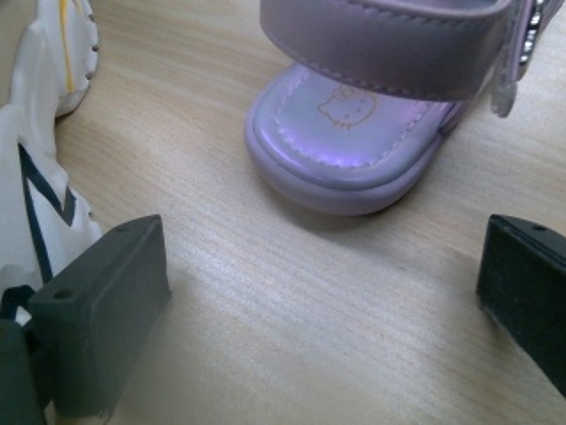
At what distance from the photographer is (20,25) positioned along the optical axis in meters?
0.107

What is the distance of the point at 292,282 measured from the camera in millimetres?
105

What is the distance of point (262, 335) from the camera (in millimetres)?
99

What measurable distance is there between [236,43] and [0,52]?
0.081 meters

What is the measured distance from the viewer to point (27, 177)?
3.52 inches

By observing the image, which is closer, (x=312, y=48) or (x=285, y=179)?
(x=312, y=48)

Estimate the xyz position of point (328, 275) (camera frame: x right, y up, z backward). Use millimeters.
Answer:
(12, -17, -105)

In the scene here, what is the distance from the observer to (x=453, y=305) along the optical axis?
3.96 inches

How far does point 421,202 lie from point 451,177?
1.4 cm

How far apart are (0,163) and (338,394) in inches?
3.58

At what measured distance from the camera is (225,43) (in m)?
0.151

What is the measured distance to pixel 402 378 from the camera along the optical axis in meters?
0.093

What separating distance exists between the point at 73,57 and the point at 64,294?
103mm

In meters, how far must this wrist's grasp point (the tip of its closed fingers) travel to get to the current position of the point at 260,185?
0.024

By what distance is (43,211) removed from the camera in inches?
3.51

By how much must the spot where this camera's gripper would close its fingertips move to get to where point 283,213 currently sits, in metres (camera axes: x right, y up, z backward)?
(-0.010, 0.006, -0.002)

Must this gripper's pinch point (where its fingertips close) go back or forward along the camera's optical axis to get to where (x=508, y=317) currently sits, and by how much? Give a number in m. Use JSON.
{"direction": "back", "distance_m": 0.032}

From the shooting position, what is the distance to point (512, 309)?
0.260ft

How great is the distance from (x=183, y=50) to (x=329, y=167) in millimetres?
86

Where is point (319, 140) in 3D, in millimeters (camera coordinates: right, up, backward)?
(10, 20, -107)

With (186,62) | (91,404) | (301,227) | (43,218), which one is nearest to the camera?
(91,404)

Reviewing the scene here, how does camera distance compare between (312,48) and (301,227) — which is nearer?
(312,48)

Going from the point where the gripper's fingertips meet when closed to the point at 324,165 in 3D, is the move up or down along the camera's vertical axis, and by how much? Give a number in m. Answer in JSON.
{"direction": "up", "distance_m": 0.019}

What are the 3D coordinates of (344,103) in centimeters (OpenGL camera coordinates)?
(1.8, 3.2, -11.4)

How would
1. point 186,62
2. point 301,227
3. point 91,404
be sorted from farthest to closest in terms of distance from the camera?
point 186,62, point 301,227, point 91,404

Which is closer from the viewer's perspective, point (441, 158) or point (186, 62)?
point (441, 158)

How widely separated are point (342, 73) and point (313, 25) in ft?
0.033
